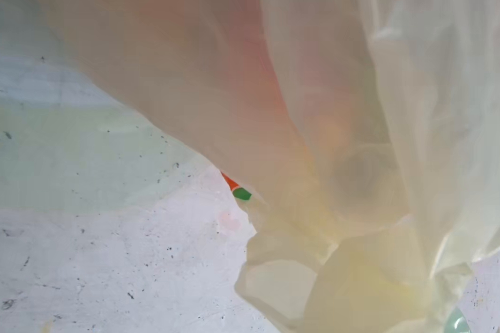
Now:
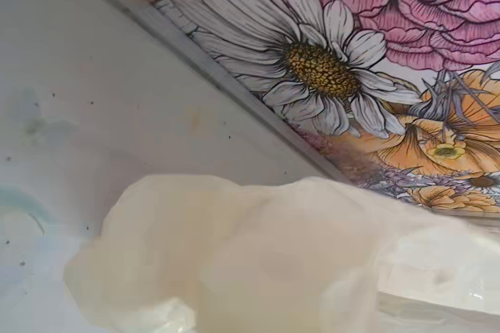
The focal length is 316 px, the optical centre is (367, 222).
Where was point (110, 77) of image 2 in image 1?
out of view
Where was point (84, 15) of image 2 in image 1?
out of view
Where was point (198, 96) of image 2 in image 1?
out of view
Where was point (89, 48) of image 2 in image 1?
out of view
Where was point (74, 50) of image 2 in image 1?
out of view
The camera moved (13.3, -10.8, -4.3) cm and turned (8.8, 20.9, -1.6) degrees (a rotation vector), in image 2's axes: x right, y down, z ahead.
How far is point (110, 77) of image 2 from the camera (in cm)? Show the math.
Match in image 1: out of view, so can't triangulate
Depth by eye ≈ 31.1 cm
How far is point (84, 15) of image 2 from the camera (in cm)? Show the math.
Match in image 1: out of view, so can't triangulate
Depth by eye ≈ 28.9 cm
